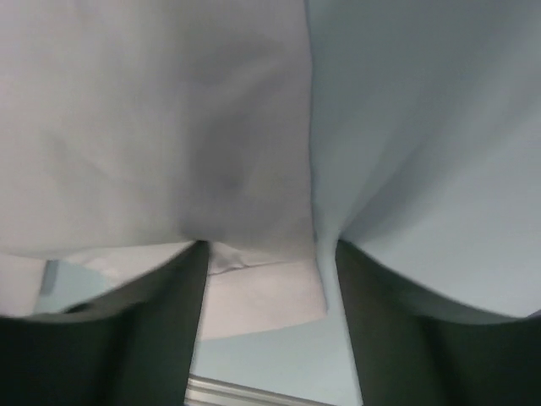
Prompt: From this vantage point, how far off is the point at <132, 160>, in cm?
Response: 12.6 cm.

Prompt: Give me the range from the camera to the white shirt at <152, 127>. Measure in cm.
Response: 11.7 cm.

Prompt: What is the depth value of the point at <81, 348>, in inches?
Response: 2.0 in.

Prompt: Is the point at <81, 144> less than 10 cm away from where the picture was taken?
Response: No.

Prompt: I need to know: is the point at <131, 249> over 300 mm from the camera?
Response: No.

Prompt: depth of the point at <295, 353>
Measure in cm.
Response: 22.6 cm.

